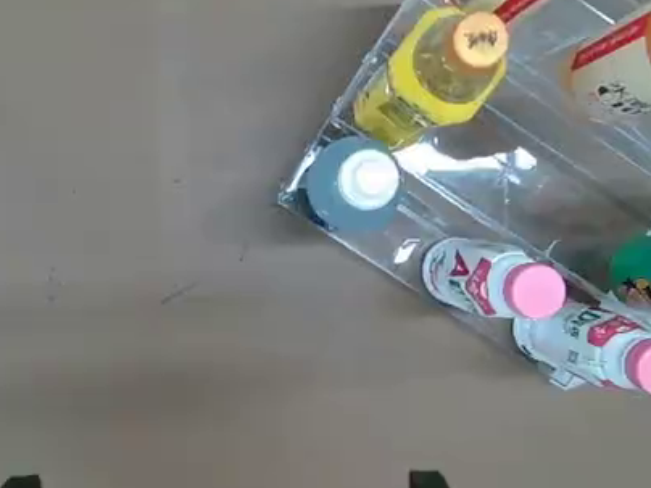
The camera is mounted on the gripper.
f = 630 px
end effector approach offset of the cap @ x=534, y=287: 28 centimetres.
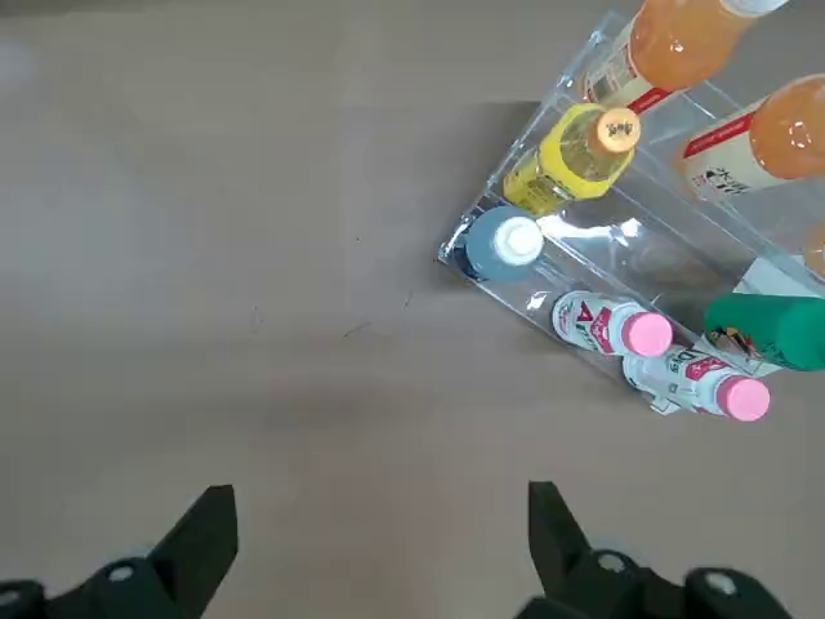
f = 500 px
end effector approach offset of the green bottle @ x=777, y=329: 28 centimetres.
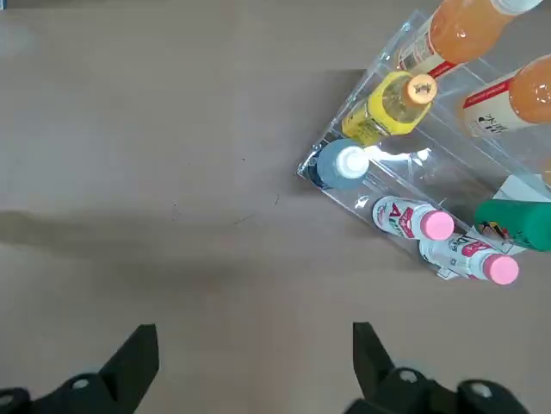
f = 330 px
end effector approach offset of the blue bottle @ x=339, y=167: 27 centimetres.
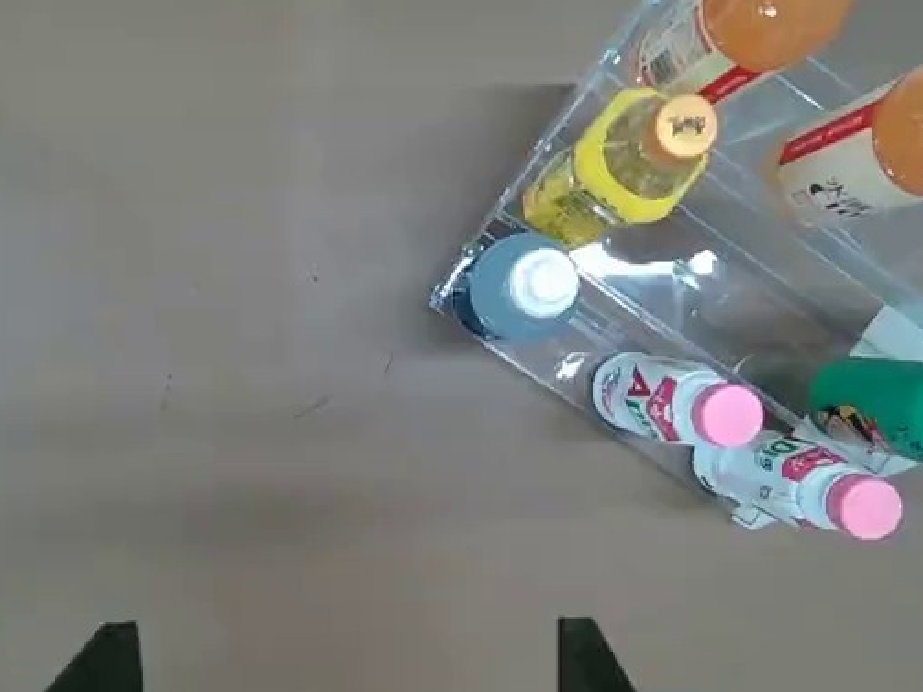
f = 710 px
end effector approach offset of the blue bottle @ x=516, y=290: 26 centimetres.
